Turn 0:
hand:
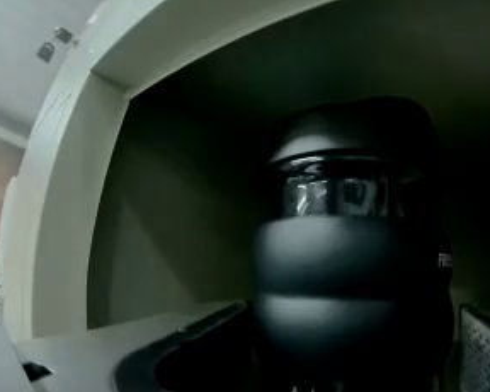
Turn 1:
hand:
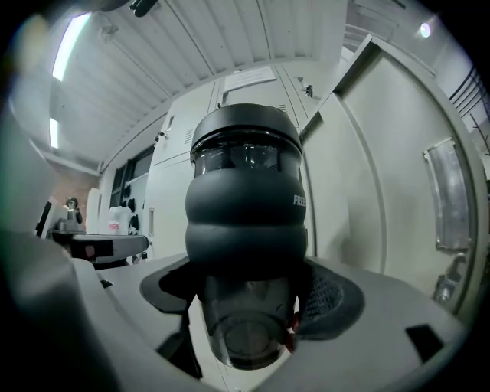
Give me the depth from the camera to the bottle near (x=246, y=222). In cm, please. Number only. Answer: 6.9
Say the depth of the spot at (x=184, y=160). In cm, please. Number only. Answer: 34.1
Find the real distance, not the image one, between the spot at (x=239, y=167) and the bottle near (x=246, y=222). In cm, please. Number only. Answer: 3.6
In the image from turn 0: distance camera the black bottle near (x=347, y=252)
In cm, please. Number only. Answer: 8.9
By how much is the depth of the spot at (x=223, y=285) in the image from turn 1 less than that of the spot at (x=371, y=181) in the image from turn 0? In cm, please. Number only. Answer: 2.1
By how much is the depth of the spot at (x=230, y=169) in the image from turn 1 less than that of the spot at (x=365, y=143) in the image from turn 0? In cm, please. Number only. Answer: 2.3
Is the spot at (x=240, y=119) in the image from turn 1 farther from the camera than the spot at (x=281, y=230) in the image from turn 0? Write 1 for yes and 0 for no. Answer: 0
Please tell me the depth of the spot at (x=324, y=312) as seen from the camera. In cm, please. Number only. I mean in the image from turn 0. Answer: 9.0
